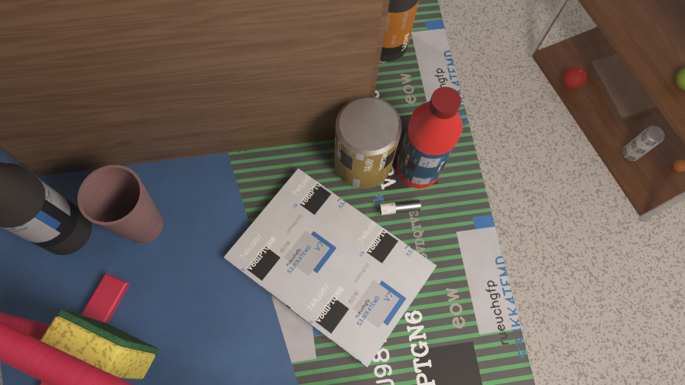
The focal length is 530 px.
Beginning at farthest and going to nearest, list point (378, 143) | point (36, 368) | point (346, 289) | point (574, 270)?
point (574, 270) > point (346, 289) > point (378, 143) > point (36, 368)

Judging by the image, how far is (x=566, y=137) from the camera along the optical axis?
1624mm

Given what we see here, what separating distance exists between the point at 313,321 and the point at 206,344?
12.5 centimetres

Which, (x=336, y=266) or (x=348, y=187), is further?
(x=348, y=187)

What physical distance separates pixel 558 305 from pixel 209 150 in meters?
1.14

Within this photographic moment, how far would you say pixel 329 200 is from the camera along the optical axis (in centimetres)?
65.8

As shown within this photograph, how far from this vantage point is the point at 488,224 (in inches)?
26.33

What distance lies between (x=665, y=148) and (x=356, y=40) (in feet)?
4.78

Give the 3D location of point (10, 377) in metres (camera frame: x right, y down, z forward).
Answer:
(-0.368, 0.205, 0.590)

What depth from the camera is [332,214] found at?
0.65 meters

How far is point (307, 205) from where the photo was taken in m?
0.66

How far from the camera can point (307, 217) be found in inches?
25.57

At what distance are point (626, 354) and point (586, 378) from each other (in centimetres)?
13.0

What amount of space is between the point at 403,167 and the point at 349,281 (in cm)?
15.4

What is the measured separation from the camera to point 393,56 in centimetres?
74.1

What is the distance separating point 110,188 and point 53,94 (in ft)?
0.40

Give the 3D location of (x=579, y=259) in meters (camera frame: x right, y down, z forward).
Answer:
(0.663, 0.187, 1.492)

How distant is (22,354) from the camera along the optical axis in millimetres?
377

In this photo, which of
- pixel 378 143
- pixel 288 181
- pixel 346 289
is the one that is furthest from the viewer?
pixel 288 181

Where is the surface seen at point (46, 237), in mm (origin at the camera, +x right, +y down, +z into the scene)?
(-321, 48, 577)

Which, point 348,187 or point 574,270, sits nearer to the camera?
point 348,187

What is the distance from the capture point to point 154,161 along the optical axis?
685mm
